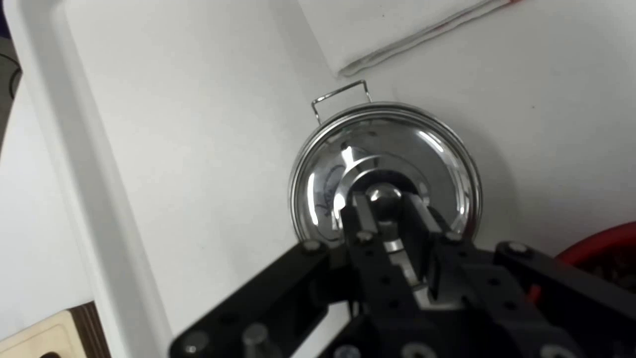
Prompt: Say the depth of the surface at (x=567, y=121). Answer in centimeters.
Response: 21.9 cm

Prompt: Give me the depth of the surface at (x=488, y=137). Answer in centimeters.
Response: 22.5 cm

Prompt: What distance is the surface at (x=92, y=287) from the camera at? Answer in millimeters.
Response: 227 mm

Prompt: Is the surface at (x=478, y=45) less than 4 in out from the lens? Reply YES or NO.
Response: NO

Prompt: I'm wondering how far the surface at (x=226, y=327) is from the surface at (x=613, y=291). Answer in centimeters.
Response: 10.5 cm

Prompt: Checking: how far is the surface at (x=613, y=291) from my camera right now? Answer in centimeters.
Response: 10.2 cm

